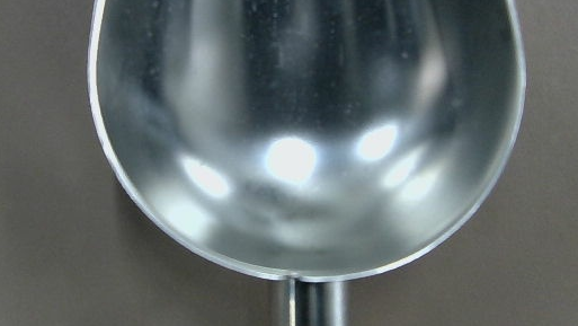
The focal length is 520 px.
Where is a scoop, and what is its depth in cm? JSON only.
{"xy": [307, 73], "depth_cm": 15.2}
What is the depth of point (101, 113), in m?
0.126
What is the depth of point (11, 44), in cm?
15.9
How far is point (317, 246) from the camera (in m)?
0.131
